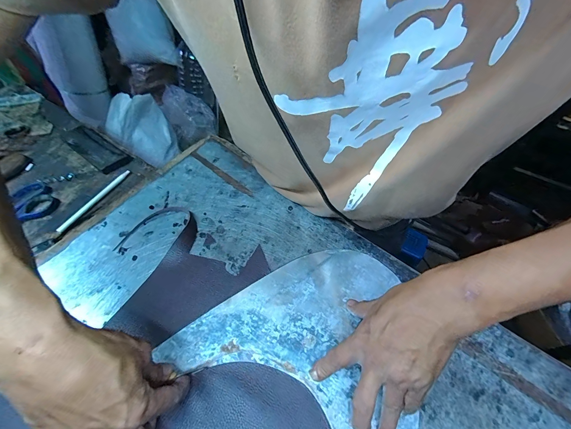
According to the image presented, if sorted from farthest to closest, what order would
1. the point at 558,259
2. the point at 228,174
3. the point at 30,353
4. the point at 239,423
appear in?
the point at 228,174 → the point at 239,423 → the point at 558,259 → the point at 30,353

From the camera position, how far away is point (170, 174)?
458 mm

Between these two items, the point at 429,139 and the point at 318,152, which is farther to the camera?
the point at 318,152

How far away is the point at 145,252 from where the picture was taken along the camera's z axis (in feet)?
1.274

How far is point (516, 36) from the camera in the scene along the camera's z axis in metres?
0.161

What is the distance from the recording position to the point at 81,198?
1.522 feet

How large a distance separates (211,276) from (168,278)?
57mm

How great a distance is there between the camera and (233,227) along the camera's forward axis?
1.361 ft

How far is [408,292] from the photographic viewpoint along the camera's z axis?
25.2 cm

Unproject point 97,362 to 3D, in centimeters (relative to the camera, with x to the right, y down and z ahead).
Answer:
(-13.0, 10.2, 19.3)

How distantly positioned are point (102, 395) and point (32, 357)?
5.1cm

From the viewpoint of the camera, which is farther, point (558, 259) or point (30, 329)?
point (558, 259)

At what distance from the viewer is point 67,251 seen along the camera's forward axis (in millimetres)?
381

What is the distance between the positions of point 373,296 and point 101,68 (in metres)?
1.986

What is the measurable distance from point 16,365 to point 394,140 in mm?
320

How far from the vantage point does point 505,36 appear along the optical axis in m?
0.162

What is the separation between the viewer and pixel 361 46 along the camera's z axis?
6.49 inches

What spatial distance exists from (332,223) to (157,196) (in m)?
0.275

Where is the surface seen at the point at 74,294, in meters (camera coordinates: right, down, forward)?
(-0.265, 0.101, 0.351)

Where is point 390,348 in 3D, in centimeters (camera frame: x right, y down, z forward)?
(9.4, 12.0, 25.0)

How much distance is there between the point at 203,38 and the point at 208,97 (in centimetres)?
164.7

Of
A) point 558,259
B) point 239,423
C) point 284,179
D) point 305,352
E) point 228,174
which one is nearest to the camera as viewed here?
point 558,259

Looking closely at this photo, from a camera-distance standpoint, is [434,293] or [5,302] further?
[434,293]
